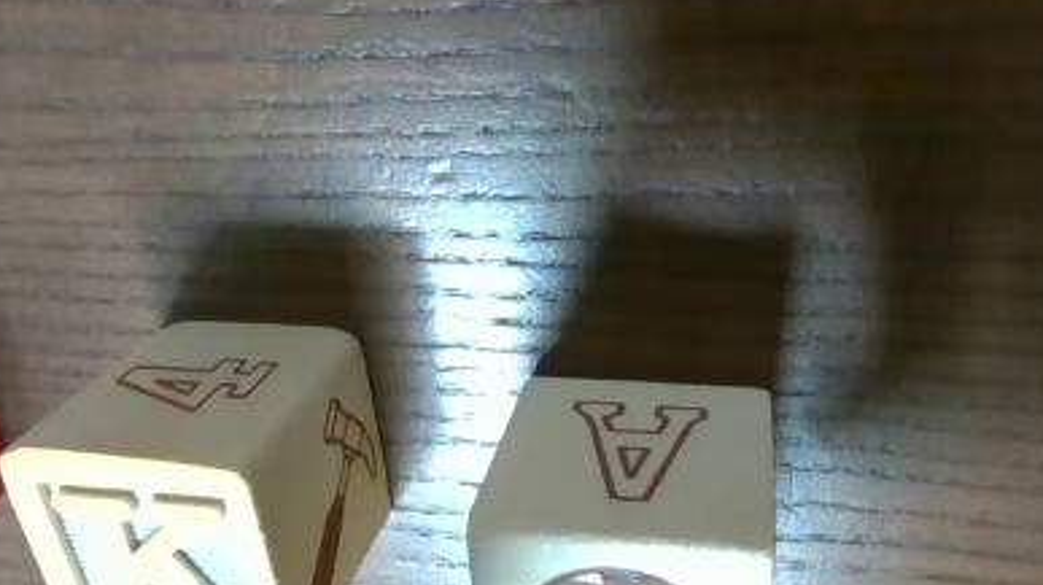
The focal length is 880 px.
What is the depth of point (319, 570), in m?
0.104
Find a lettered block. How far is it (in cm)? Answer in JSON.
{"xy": [192, 483], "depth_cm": 9.0}
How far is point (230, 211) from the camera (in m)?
0.107
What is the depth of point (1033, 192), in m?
0.091
